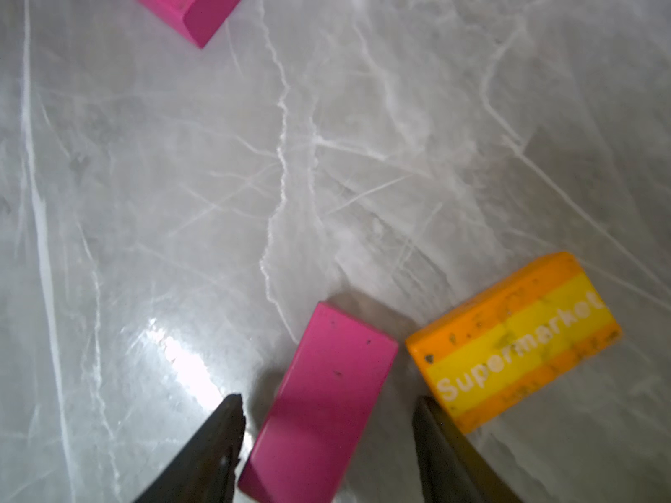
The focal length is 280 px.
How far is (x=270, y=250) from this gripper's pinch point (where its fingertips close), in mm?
58

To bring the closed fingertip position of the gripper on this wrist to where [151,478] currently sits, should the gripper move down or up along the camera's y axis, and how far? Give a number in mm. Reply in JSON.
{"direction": "down", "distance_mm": 28}

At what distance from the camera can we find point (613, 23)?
111 mm

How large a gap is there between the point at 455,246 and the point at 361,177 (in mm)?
43

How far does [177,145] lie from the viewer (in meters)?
0.115

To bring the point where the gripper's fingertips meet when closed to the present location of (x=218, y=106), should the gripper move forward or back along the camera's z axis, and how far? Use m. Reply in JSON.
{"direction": "forward", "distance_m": 0.020}

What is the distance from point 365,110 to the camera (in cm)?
11.2

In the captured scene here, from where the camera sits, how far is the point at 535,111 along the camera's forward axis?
109 millimetres

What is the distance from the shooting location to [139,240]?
0.366 ft

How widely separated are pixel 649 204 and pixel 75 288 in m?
0.220

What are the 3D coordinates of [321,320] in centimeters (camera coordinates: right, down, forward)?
(-0.5, 2.0, 9.1)

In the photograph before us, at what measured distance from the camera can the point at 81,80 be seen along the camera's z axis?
0.120m

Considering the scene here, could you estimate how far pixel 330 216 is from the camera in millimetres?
109

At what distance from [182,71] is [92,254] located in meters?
0.080

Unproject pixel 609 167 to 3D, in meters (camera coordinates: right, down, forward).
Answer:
(0.100, -0.029, 0.106)

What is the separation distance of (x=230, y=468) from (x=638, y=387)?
0.136 m

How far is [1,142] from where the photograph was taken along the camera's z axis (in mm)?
119

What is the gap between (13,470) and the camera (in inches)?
4.15

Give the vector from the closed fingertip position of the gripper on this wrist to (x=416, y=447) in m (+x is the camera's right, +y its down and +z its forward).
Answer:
(0.029, 0.012, 0.001)

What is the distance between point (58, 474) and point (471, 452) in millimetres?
146

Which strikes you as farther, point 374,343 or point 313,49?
point 313,49

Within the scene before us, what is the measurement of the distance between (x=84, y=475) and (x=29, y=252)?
85 millimetres

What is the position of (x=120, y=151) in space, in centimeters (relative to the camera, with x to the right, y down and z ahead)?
(-9.0, -3.9, 11.6)

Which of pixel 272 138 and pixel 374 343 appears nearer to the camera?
pixel 374 343
